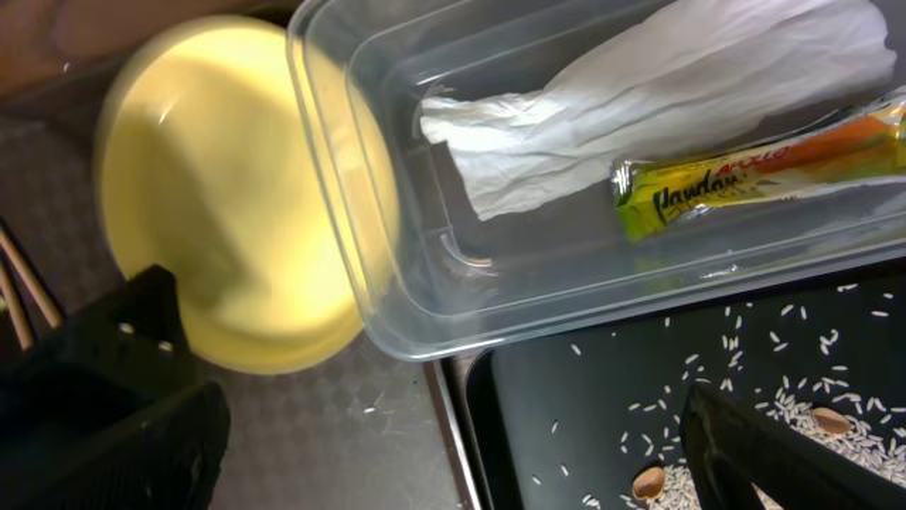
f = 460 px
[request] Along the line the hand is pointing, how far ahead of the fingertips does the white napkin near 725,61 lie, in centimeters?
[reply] 15.8
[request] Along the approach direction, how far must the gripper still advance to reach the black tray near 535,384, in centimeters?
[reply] 13.5
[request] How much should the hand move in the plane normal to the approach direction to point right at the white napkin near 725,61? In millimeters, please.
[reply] right 127 / up 64
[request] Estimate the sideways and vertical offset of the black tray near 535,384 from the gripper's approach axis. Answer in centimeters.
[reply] right 4.9 / down 10.5
